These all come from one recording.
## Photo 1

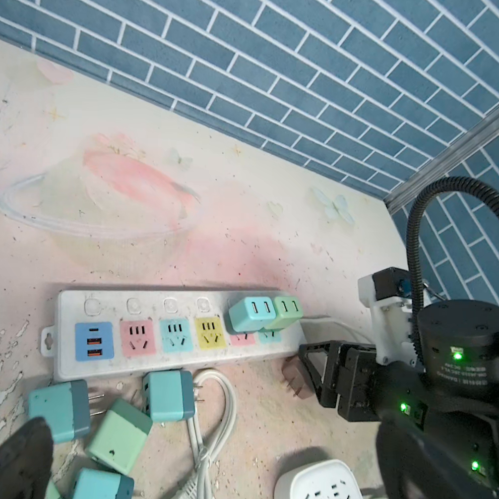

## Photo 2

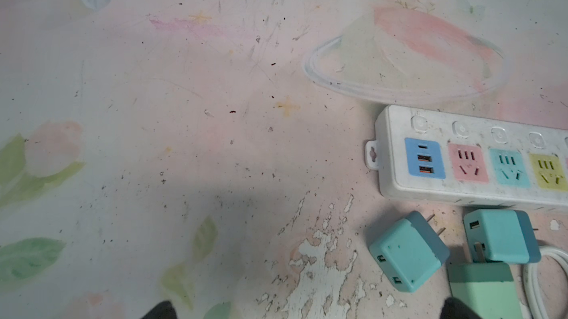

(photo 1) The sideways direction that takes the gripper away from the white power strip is right.
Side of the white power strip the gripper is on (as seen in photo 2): left
